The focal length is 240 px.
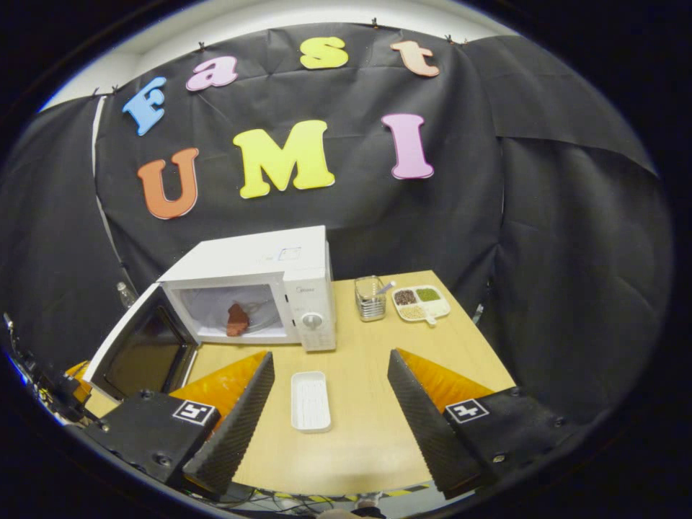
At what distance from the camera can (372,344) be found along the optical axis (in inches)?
21.42

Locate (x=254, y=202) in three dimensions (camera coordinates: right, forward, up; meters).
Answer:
(-0.341, 0.801, 0.247)

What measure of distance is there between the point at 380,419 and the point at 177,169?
1.104 m

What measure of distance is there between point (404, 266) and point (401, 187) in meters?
0.371

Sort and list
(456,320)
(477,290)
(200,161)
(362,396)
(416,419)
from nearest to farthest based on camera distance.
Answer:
(416,419)
(362,396)
(456,320)
(200,161)
(477,290)

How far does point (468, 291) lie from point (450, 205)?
1.698 feet

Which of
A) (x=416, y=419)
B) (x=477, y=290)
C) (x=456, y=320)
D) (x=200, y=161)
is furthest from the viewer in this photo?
(x=477, y=290)

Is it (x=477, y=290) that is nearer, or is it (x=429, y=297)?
(x=429, y=297)

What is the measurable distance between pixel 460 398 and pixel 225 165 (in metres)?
0.946

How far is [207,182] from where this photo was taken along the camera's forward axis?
72.8 centimetres

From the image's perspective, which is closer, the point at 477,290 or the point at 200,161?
the point at 200,161

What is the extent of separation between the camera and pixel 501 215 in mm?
864

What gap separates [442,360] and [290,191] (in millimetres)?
782

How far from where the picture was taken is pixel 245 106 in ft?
2.040

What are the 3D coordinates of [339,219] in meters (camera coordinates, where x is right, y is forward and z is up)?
(-0.024, 0.853, 0.170)

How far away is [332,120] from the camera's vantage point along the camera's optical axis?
699mm

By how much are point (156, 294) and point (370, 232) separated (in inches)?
29.55

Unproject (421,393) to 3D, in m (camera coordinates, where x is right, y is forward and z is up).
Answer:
(0.037, 0.085, -0.069)

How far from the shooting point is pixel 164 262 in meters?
0.799

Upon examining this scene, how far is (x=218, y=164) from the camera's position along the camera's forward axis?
710 mm

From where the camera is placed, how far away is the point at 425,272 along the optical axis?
0.878m

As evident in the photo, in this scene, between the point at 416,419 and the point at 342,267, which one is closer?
the point at 416,419

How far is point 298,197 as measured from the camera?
2.665ft
